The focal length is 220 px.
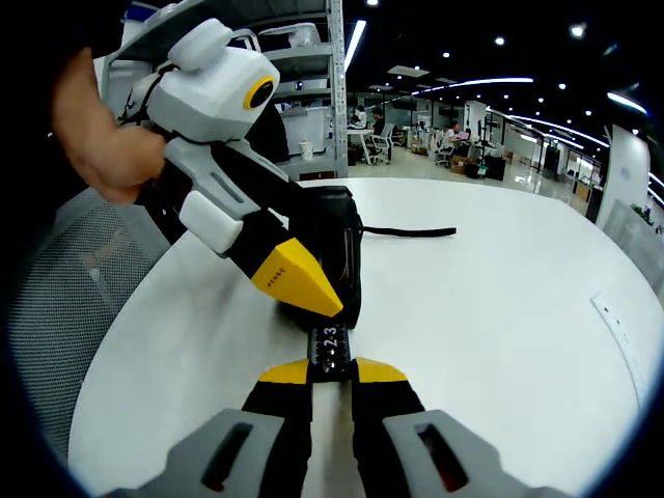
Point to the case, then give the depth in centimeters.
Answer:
[334, 254], 13.2 centimeters

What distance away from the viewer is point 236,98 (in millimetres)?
93

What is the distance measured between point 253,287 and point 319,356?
10.2cm

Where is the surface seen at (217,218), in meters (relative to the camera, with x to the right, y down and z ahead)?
(-0.058, -0.019, 0.095)

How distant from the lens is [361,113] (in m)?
3.997

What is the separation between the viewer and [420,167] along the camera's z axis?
13.035 feet

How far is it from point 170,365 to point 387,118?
660.5 centimetres

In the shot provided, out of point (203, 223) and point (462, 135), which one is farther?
point (462, 135)

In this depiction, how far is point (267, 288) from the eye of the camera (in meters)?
0.111

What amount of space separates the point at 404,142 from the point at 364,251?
632.2 cm

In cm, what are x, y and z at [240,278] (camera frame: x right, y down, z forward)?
(-9.5, 2.2, 20.3)

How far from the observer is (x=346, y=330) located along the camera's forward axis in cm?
14.0

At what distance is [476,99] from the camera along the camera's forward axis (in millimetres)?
3932

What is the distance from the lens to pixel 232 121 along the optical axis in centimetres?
11.1

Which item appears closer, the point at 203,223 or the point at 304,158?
the point at 203,223

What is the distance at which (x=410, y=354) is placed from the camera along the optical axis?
13.2 cm

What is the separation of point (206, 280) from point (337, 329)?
0.497 feet
